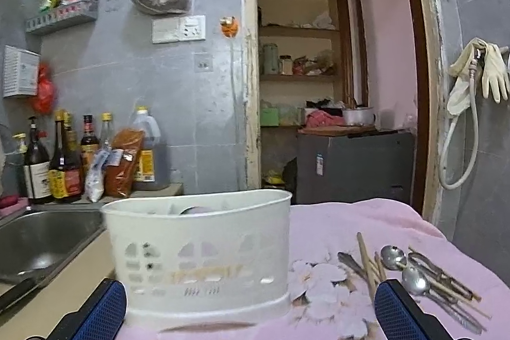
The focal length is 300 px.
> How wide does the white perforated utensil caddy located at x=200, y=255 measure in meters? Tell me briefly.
About 0.178 metres, judging by the image.
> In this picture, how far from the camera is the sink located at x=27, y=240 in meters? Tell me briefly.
Looks like 0.639 metres.
